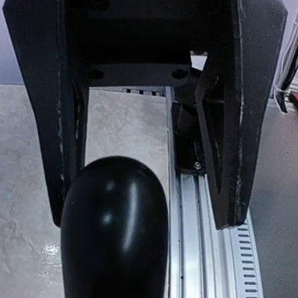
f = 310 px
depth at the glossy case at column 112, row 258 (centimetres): 5.7
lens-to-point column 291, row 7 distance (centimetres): 59.5
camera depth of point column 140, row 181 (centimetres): 6.4
